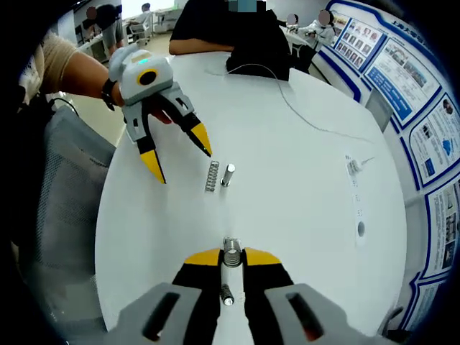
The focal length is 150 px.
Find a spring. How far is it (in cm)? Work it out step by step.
Location: (213, 172)
Opposite edges: (209, 191), (215, 161)
Apparent size = √((215 - 209)² + (191 - 161)²) = 31 px
Actual size ≈ 5.4 cm
Depth = focal length × actual size / apparent size = 150 × 5.4 / 31 = 26.1 cm
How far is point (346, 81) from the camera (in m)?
1.71
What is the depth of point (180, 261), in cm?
19.6
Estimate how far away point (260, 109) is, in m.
0.35
